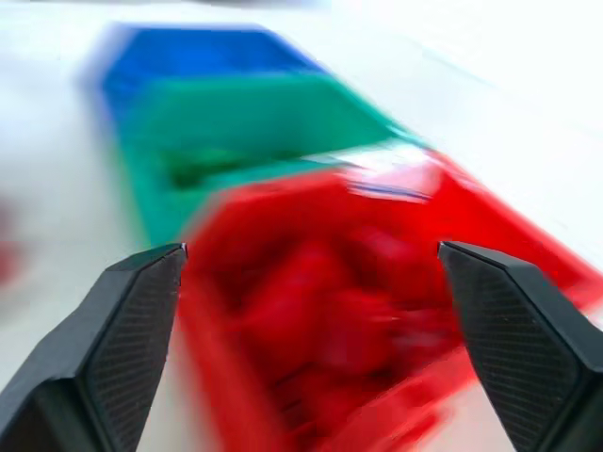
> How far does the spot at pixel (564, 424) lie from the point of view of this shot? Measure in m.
approx. 0.059 m
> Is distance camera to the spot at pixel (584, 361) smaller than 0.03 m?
no
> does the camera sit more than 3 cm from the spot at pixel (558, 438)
yes
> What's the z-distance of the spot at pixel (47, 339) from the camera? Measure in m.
approx. 0.058 m
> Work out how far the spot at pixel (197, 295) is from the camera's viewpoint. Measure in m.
approx. 0.170 m
